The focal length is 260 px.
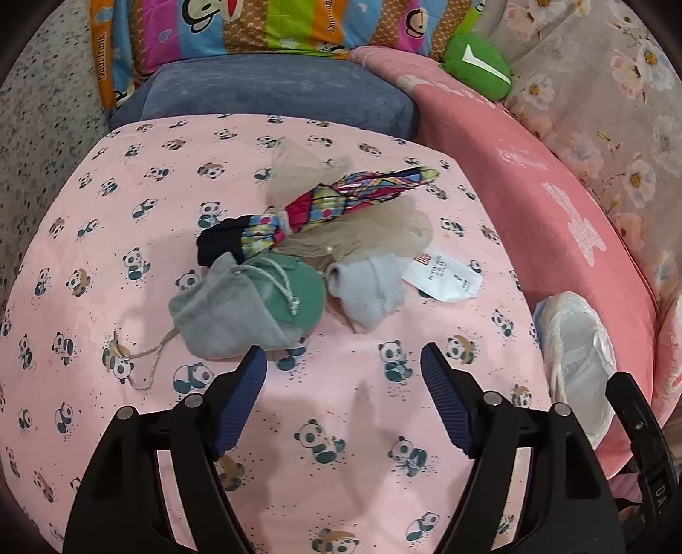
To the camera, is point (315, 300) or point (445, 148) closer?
point (315, 300)

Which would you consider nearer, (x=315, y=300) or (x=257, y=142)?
(x=315, y=300)

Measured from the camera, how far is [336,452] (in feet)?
0.522

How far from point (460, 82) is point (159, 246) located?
1.191m

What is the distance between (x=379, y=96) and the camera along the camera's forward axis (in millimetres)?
572

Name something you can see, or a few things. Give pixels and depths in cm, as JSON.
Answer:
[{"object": "panda-print worktop", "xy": [128, 213], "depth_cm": 21.0}, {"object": "creased white paper tag", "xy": [443, 277], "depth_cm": 25.0}, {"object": "crumpled white sock", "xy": [367, 294], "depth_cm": 19.2}, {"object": "pink panda-print cloth", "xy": [128, 239], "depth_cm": 19.6}, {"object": "grey drawstring pouch", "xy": [222, 311], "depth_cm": 16.4}, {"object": "multicoloured patterned fabric strip", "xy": [367, 192], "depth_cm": 20.2}]

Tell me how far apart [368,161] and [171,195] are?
0.855ft

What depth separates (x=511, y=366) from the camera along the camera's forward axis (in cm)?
23.1

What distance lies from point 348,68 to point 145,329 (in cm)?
91.1

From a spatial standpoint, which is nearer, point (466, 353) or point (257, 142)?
point (466, 353)

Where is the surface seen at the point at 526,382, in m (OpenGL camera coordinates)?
(0.208, -0.119, -0.225)

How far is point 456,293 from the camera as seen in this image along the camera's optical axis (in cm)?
24.5

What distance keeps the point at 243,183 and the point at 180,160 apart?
10.9 centimetres

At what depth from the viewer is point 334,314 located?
21.6 centimetres

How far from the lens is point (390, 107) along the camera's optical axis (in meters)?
0.599

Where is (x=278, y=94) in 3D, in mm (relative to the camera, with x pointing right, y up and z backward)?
(-138, 392, -455)

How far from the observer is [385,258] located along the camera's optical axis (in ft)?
0.649

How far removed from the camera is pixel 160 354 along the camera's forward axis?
0.526 feet
